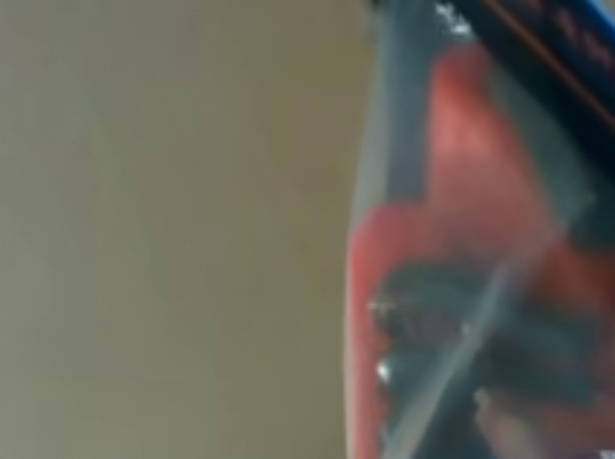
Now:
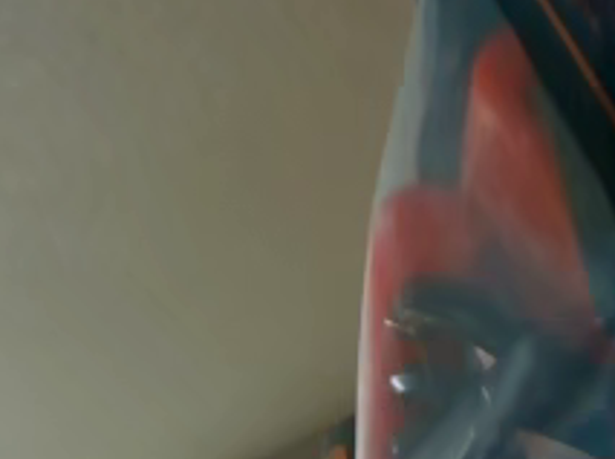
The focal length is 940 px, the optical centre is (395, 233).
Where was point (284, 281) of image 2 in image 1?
[192, 432]
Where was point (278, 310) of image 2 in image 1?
out of view
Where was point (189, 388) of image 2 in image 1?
out of view
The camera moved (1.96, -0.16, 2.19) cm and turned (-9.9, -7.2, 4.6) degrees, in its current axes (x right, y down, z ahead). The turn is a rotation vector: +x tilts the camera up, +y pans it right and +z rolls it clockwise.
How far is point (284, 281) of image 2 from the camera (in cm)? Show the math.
In image 1: (192, 432)
Lens distortion: small
With the camera's turn undone = (192, 432) rotated by (9.9, 7.2, -4.6) degrees = (326, 275)
Parallax in x = 326 − 284 = 42 px
Pixels from centre = 326 − 395 = -69 px
Depth = (focal length × move right − pixels from centre × move ahead) ÷ parallax = (940 × 1.96 − (-69) × 2.19) ÷ 42 = (1842.4 − (-151.11)) ÷ 42 = 1993.51 ÷ 42 = 47.5 cm
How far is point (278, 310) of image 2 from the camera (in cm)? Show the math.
In image 1: out of view, so can't triangulate
Depth by eye ≈ 51.7 cm
